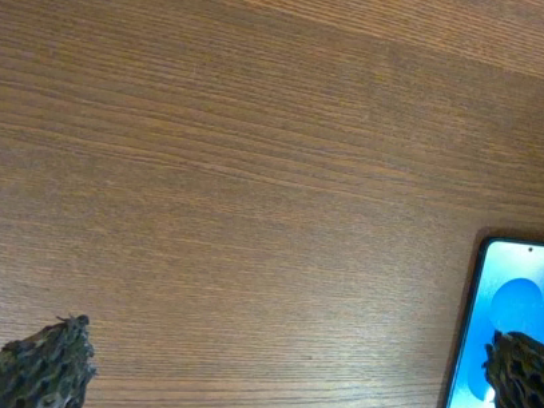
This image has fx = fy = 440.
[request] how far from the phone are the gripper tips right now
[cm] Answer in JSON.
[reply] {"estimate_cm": 28.0}
